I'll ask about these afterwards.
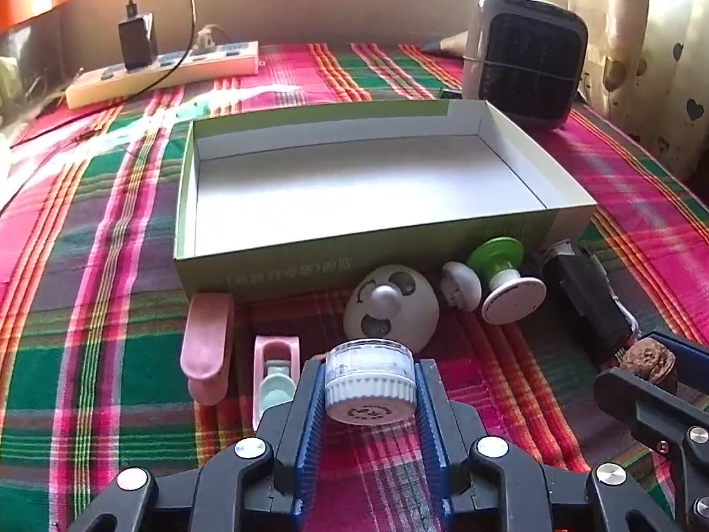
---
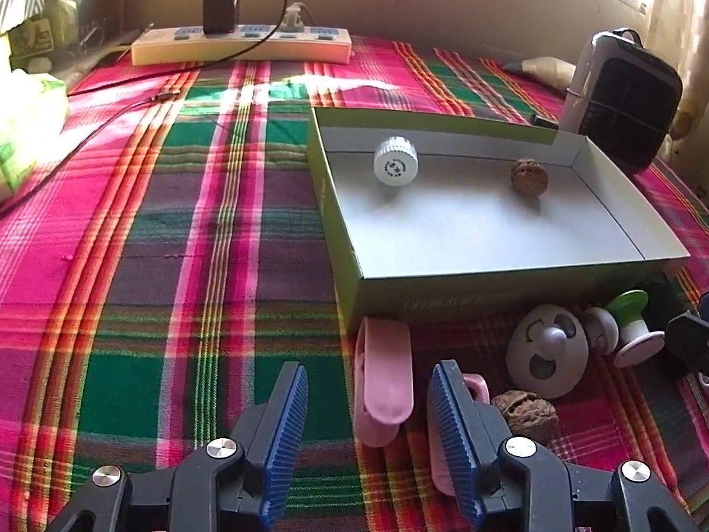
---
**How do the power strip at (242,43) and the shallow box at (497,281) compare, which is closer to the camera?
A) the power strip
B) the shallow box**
B) the shallow box

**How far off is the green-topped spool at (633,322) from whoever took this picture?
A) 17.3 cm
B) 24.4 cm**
A) 17.3 cm

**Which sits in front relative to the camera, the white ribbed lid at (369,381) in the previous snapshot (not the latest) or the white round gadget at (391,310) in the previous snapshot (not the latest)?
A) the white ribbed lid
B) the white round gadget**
A) the white ribbed lid

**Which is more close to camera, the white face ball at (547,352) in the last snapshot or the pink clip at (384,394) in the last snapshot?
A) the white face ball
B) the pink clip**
B) the pink clip

